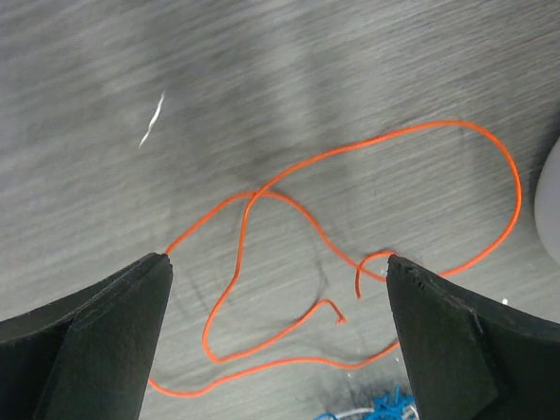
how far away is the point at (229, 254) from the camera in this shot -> 19.7 cm
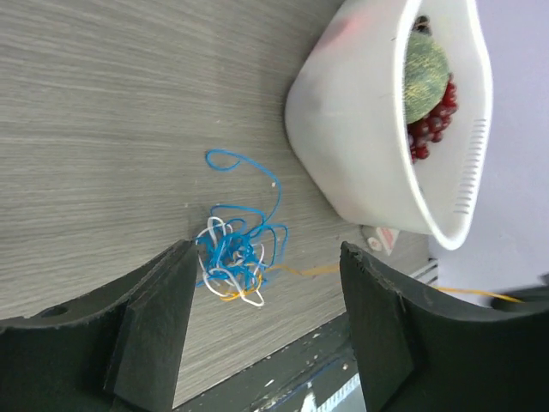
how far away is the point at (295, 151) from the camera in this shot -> 38.8 cm
